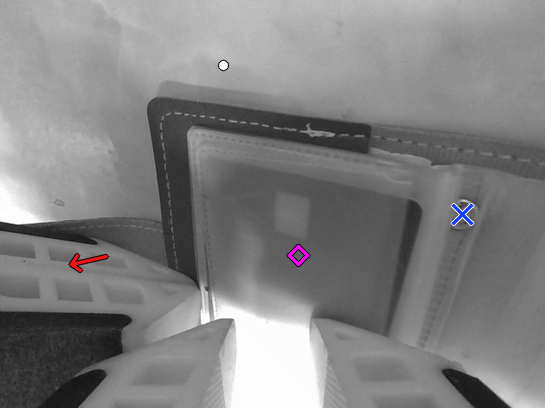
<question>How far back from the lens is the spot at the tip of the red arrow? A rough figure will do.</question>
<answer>87 mm</answer>
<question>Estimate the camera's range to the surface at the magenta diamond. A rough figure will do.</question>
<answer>88 mm</answer>
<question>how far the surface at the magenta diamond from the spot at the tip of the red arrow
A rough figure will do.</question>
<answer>60 mm</answer>
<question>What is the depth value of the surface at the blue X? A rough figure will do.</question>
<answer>69 mm</answer>
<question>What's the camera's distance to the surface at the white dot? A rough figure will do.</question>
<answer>80 mm</answer>
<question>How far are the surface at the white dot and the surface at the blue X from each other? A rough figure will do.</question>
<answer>63 mm</answer>
